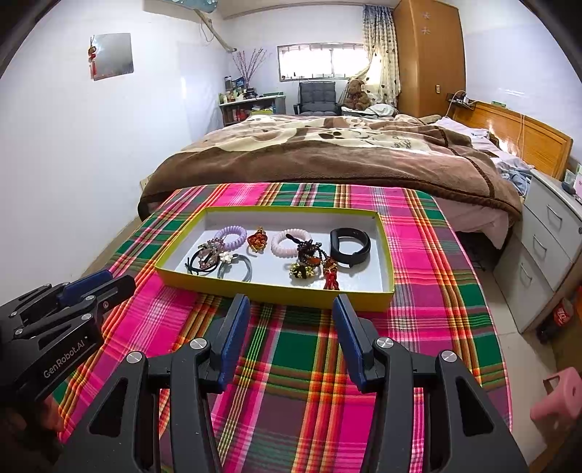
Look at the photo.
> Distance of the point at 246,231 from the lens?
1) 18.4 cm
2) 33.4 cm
2)
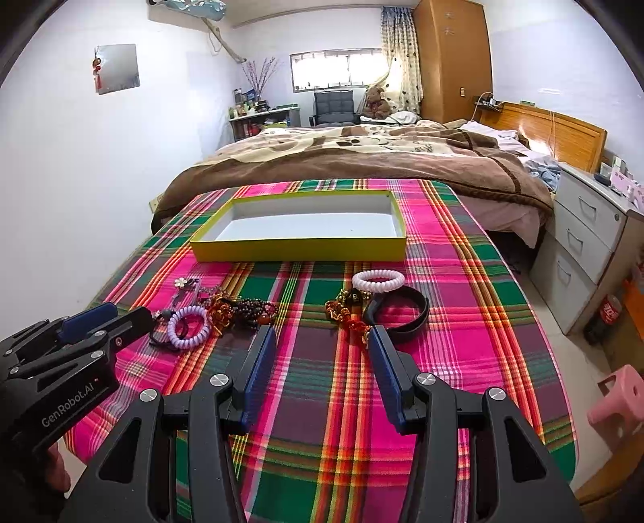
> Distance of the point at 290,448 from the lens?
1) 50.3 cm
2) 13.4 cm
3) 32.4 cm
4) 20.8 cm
2)
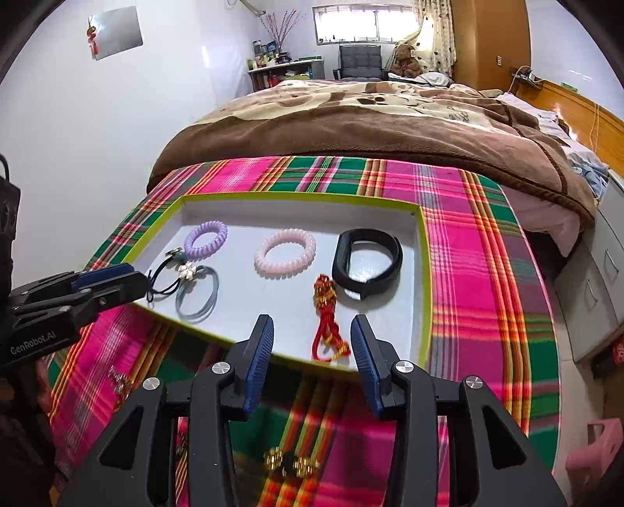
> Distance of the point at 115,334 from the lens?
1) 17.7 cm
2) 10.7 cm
1)
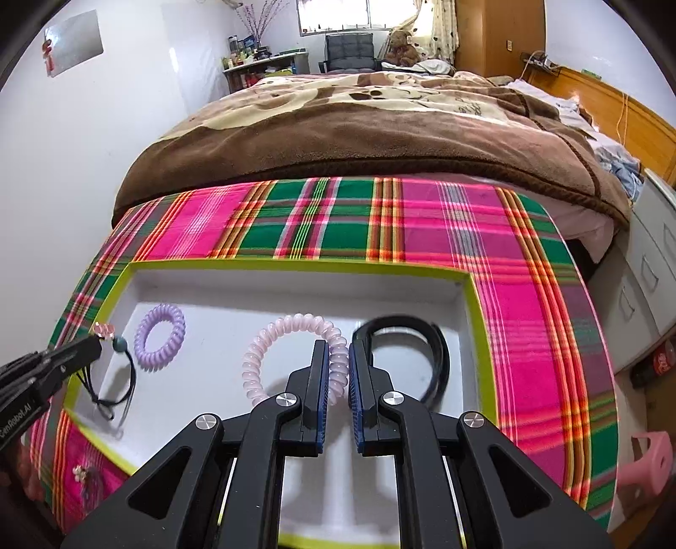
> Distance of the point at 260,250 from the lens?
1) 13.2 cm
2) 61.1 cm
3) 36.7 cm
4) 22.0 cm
4)
